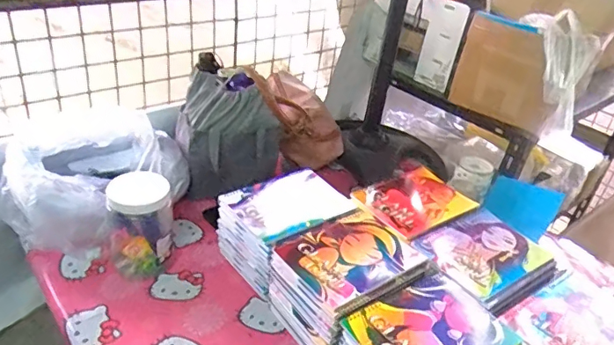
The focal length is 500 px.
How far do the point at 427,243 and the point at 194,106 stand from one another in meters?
0.524

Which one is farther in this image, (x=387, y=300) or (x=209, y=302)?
(x=209, y=302)

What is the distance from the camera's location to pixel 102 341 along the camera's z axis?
0.733m

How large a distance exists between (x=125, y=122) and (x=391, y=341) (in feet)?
2.319

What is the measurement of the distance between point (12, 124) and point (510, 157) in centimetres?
102.7

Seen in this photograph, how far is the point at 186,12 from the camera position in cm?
101.9

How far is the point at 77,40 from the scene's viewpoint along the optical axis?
90.6cm

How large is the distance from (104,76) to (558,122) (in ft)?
2.996

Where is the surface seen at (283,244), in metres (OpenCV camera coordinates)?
(-0.036, 0.112, 0.786)

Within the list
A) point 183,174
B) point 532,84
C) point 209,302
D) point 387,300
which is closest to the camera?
point 387,300

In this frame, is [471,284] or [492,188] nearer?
[471,284]

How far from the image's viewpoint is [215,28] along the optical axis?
108.4cm

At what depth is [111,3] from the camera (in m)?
0.917

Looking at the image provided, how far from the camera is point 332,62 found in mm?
1372

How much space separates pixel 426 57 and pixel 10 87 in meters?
0.922

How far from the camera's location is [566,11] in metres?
1.054

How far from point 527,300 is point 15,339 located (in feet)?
3.109

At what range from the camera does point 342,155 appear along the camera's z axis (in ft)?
3.867

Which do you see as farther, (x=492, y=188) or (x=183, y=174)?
(x=492, y=188)

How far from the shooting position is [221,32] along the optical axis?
1.097 m

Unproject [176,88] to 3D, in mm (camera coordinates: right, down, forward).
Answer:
(-281, -181, 1084)

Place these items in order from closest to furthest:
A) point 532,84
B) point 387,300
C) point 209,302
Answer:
point 387,300
point 209,302
point 532,84

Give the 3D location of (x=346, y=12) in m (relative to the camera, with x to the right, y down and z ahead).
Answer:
(0.102, -0.418, 1.317)
